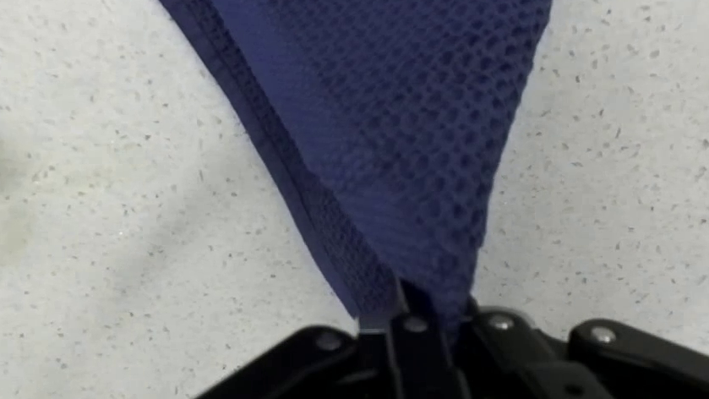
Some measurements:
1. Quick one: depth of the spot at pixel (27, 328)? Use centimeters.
30.5cm from the camera.
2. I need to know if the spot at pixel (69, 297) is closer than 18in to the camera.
Yes
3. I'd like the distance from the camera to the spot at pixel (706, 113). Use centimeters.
Roughly 26.4cm.
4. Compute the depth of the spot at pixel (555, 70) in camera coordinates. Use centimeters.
That's 25.9cm.
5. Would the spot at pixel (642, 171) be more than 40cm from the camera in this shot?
No
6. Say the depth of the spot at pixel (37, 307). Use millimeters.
Approximately 301mm.
